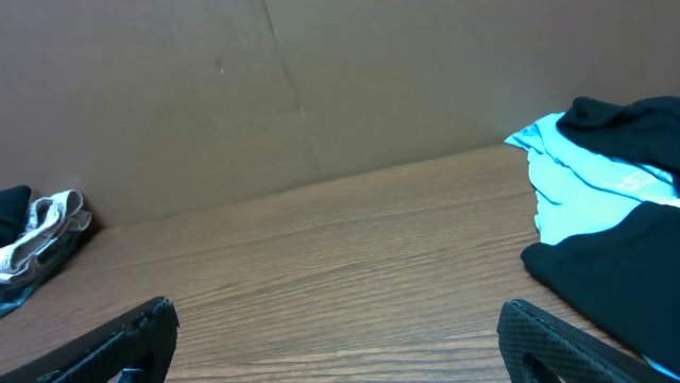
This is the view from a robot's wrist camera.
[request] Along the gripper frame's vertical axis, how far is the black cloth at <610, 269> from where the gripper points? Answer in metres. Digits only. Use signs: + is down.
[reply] 0.116
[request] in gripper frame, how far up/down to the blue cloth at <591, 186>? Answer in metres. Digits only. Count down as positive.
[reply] 0.093
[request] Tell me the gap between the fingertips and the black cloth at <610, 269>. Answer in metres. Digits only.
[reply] 0.315
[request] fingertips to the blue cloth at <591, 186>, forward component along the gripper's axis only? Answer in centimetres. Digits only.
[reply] 29.9
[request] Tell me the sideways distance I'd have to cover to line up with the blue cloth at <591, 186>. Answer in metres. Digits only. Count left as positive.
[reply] -0.299
